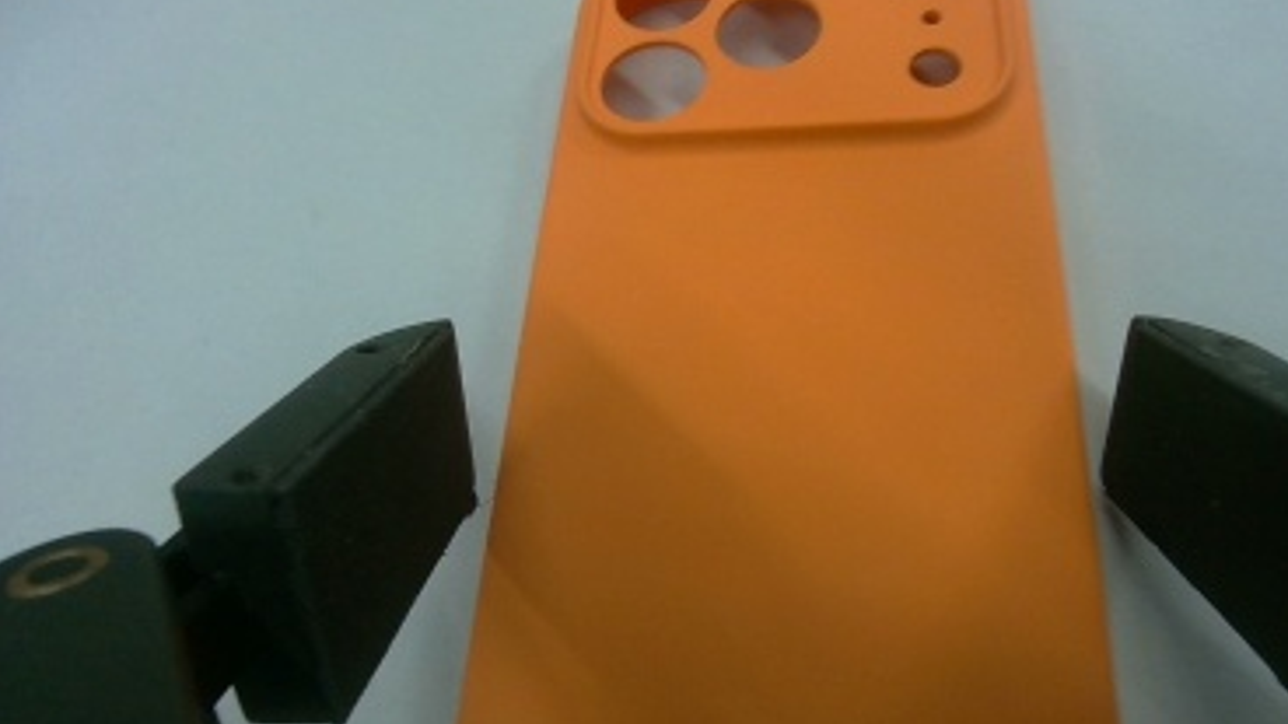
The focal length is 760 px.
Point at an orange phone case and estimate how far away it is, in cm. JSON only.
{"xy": [792, 606], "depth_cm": 8.4}
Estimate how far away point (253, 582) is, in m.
0.062
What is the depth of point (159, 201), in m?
0.144
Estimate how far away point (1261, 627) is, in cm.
7.0
